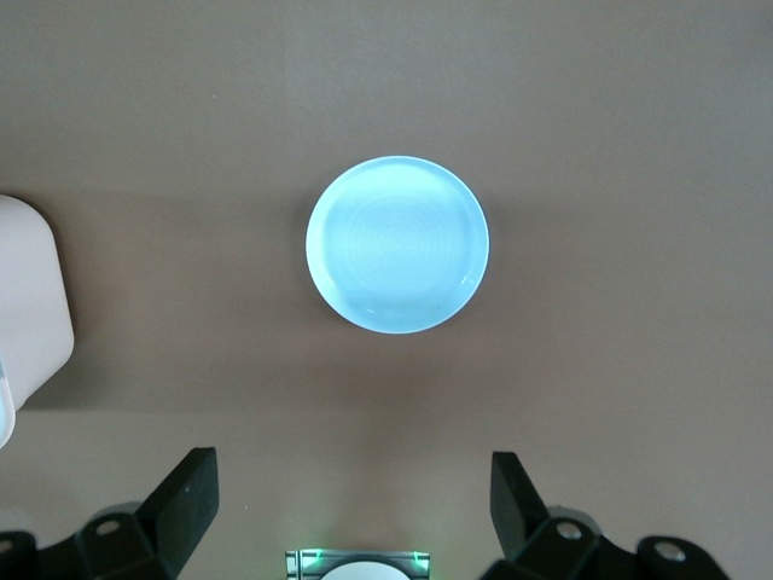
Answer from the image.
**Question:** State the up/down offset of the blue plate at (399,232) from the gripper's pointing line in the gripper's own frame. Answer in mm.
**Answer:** Up: 83 mm.

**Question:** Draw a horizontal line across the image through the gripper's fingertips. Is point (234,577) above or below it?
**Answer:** Below.

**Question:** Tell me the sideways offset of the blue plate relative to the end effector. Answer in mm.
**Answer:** Right: 24 mm.

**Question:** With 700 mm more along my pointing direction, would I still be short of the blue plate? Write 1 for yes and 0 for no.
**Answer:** 0

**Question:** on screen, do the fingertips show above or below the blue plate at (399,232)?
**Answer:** Below.

